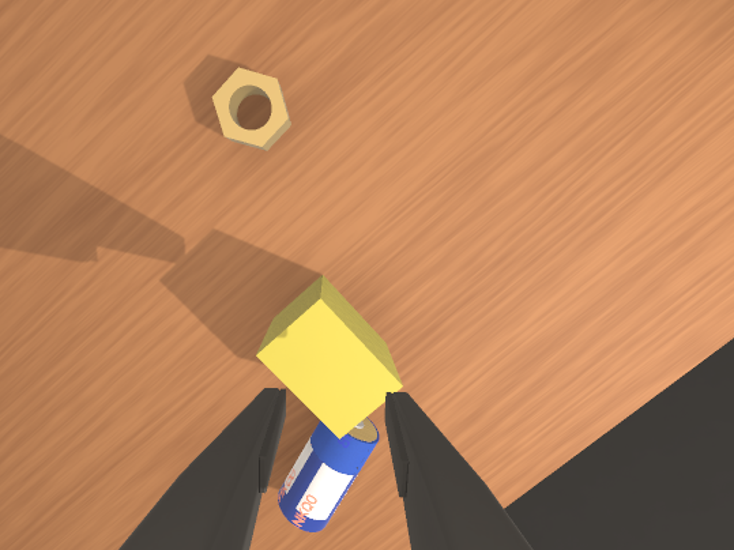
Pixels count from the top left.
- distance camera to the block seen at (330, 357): 17.3 cm
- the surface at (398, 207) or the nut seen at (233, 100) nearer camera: the nut seen at (233, 100)
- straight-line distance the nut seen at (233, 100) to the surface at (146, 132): 5.2 cm
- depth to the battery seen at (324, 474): 20.8 cm
